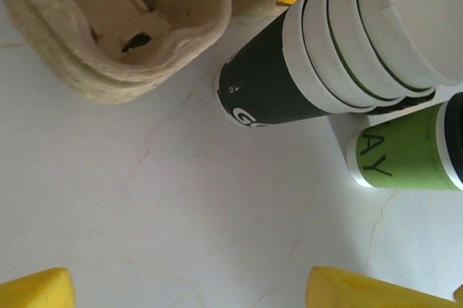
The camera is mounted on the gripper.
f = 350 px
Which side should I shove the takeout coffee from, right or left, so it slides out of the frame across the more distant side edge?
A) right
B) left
A) right
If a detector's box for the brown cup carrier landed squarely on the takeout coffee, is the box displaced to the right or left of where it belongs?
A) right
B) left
A) right
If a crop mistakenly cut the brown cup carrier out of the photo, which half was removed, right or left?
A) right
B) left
B) left
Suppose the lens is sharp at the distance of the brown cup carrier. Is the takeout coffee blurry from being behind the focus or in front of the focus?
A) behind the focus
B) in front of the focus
A) behind the focus
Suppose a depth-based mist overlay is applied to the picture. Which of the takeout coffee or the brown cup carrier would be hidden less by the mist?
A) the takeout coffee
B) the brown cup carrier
B) the brown cup carrier
